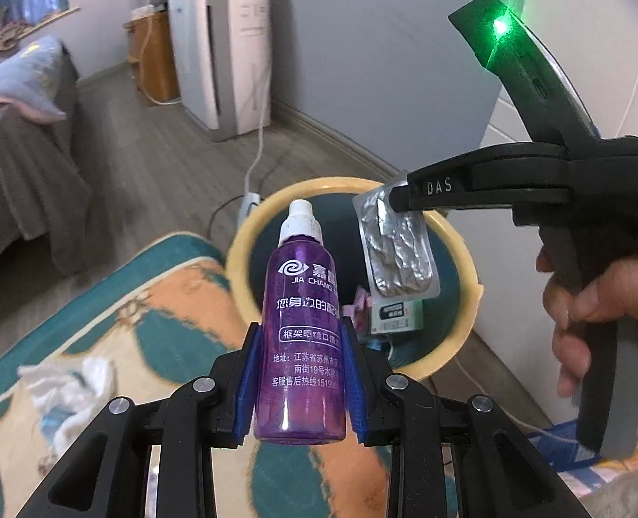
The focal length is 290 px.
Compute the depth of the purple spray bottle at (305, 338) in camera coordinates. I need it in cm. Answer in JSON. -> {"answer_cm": 9.7}
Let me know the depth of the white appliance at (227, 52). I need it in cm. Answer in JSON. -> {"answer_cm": 68.5}
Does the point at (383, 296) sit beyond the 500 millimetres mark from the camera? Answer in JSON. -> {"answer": false}
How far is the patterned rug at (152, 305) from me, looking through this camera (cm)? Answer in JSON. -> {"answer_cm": 25.8}
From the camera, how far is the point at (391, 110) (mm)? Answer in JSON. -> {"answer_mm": 641}
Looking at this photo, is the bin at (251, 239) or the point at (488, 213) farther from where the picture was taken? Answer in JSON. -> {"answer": "point at (488, 213)"}
